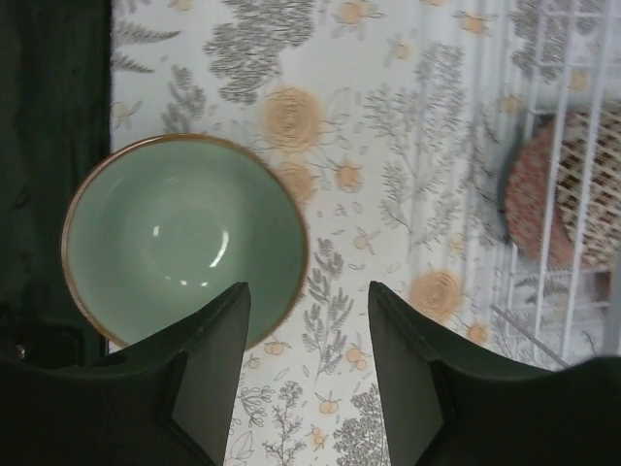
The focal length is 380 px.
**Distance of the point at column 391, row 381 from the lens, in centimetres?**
10.1 cm

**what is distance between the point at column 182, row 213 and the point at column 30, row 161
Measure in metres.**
0.092 m

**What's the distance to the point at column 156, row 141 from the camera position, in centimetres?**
17.4 cm

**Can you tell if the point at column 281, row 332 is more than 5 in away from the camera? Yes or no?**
yes

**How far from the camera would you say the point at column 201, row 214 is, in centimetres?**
25.1 cm

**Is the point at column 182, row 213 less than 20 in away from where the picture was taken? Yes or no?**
yes

